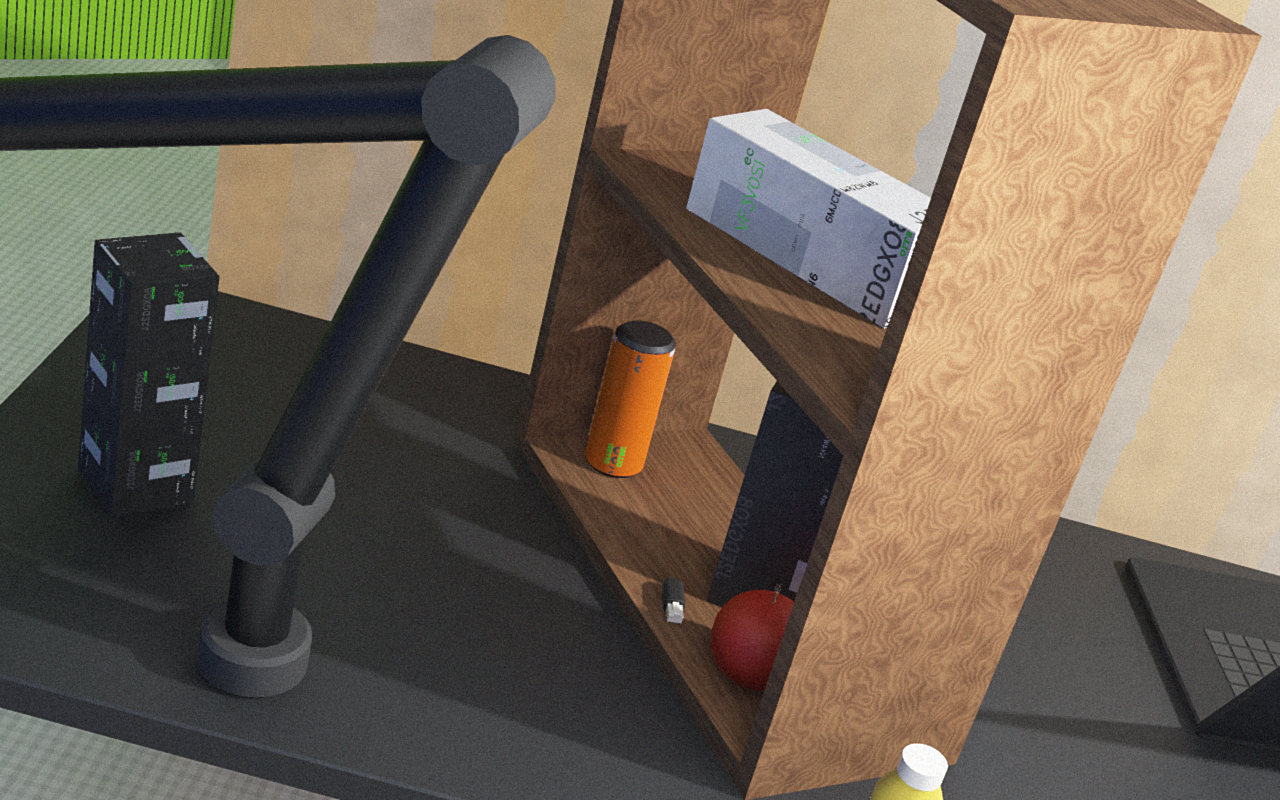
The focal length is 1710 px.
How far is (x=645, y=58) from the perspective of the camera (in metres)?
1.36

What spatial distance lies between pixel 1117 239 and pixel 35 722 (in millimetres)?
1631

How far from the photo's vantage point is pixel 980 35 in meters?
1.71

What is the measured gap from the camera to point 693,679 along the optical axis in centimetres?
128.5

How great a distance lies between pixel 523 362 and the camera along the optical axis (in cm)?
195.4

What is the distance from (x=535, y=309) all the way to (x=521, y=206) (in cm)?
12.4

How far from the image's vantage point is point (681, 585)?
1360mm

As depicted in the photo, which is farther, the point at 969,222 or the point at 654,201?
the point at 654,201

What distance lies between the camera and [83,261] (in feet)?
10.54

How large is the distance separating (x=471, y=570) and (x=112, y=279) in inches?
14.05

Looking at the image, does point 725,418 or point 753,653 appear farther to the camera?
point 725,418

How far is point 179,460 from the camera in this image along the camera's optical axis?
4.366 feet

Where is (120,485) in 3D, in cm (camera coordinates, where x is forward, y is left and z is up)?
(131.0, 39.8, -6.6)

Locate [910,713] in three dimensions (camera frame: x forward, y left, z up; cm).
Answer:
(123.6, -19.6, -22.7)

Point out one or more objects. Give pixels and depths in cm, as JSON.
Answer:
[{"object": "can", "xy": [630, 398], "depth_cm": 145.6}]

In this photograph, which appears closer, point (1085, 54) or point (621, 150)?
point (1085, 54)

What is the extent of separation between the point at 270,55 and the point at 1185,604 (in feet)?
3.54

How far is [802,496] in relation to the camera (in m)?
1.30
